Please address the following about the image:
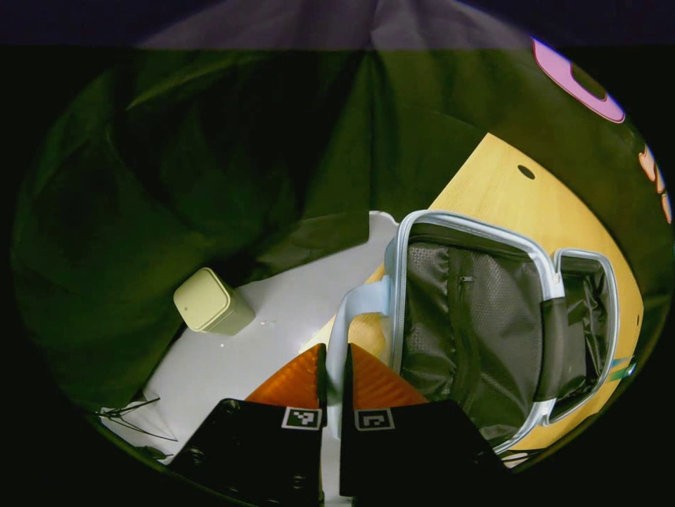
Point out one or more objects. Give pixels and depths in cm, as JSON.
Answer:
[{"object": "suitcase", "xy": [486, 317], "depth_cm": 19.1}, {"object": "counter", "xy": [493, 190], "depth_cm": 34.9}, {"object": "small pale green box", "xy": [210, 303], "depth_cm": 62.4}]

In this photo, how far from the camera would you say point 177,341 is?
82.9cm

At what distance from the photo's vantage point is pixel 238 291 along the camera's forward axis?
951 mm

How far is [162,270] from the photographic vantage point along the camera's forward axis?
1.636 ft

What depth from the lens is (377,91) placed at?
53.8cm

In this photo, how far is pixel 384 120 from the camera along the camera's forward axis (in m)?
0.644

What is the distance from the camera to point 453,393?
161 millimetres

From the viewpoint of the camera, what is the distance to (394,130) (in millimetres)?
676

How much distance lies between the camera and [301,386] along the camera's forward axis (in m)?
0.085

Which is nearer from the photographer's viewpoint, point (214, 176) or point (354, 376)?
point (354, 376)

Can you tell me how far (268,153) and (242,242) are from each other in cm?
34.4

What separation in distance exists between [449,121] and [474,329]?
722 mm

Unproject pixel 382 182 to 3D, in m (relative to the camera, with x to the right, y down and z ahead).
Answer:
(0.191, -0.345, 0.911)

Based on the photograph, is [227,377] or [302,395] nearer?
[302,395]

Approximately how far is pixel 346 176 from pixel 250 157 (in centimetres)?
42.3

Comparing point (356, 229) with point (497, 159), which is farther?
point (356, 229)

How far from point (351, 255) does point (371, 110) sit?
2.326ft

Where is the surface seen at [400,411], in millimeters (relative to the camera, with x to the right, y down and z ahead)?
(23, 65, 61)
